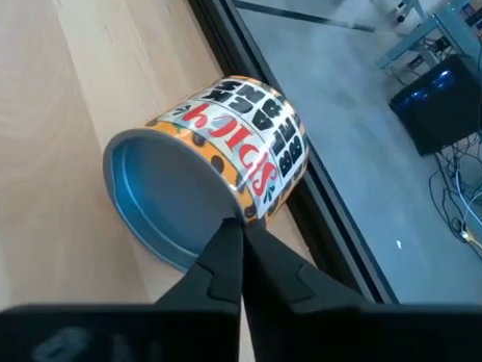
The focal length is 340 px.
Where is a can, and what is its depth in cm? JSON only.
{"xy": [207, 166], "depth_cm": 10.8}
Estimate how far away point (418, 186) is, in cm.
217.5
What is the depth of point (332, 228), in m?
0.20
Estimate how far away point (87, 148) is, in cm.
15.9
